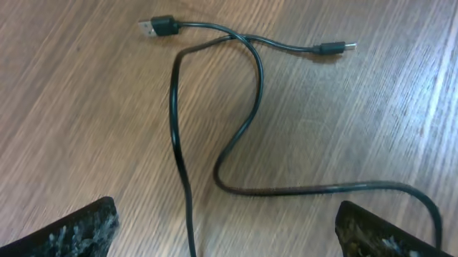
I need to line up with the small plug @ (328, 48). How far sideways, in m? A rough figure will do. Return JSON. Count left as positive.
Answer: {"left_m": -0.07}
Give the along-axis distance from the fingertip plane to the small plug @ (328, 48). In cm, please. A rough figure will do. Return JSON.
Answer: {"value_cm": 10}
